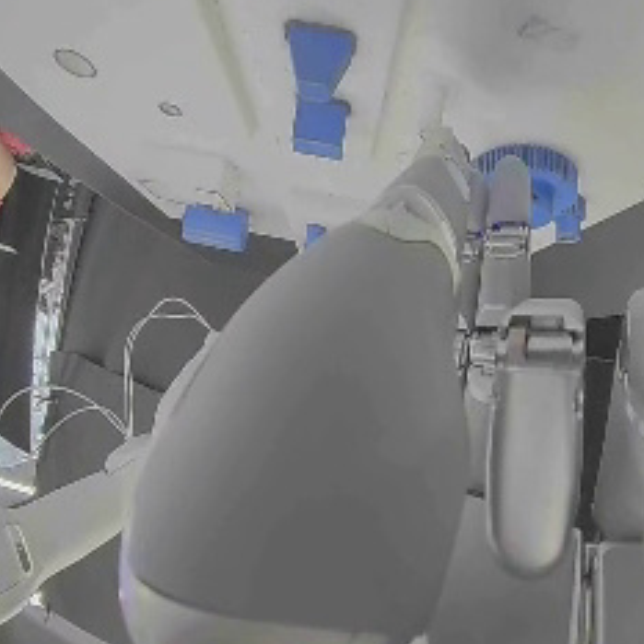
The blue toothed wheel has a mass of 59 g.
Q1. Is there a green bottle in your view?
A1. No, there isn't.

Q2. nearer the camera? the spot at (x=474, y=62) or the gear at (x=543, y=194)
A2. The spot at (x=474, y=62), by the look of it.

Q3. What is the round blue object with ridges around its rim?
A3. It looks like a blue toothed gear.

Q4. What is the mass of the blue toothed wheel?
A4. 59 g

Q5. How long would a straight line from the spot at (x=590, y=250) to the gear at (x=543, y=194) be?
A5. About 14.8 cm, straight-line.

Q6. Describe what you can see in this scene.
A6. Grey, metallic-looking robot hand parts fill much of the view, reaching toward a pale surface. Several blue parts, including a toothed wheel, are on or around that surface. Thin white cables and dark material are visible off to the left.

